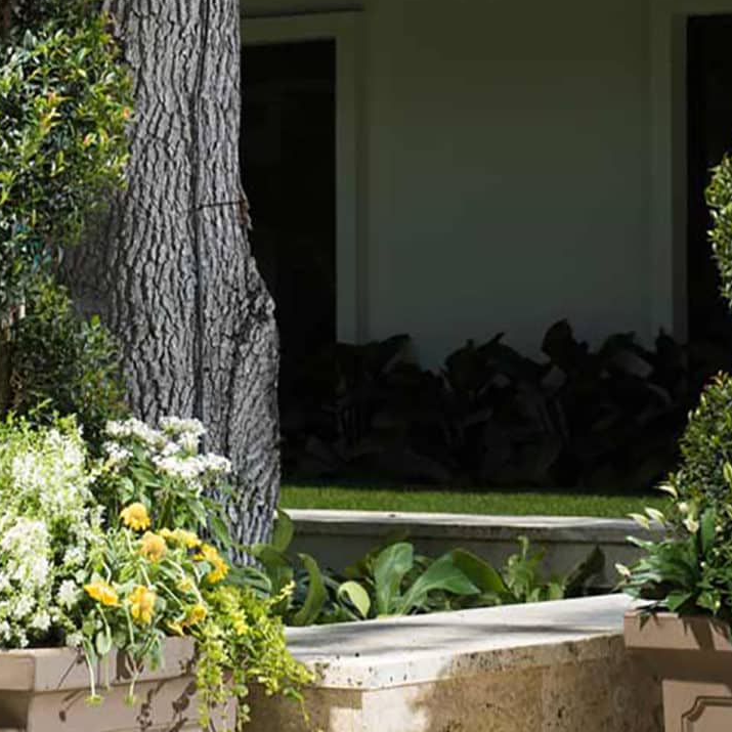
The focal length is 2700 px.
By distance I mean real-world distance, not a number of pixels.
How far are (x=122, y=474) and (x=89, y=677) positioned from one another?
688 millimetres

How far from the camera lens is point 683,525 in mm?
6110

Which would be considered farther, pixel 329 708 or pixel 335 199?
pixel 335 199

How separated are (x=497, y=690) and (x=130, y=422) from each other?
100 centimetres

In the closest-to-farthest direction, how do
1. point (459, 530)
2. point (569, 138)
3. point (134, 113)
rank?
point (134, 113) < point (459, 530) < point (569, 138)

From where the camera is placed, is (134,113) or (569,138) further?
(569,138)

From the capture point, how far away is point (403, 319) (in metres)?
16.9

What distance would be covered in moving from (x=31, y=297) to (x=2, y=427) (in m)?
0.44

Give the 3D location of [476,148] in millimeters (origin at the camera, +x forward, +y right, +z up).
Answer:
(16618, 681, 1338)

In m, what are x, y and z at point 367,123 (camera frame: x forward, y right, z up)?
(17.06, 0.01, 1.54)

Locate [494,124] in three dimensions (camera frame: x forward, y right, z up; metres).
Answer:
(16.52, 0.79, 1.48)

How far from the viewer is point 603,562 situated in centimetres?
879

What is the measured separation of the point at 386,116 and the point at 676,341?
253 cm

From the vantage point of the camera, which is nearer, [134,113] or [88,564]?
[88,564]

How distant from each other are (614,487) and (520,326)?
2134 millimetres

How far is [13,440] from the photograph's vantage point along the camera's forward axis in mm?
5435

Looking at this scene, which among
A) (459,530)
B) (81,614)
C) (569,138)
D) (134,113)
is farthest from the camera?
(569,138)

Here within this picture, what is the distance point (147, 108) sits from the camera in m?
7.19

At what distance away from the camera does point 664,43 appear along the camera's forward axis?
52.2ft

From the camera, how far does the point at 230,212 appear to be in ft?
24.0

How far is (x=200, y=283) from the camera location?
7273mm

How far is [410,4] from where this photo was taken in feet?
55.3

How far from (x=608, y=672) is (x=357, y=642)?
0.66m
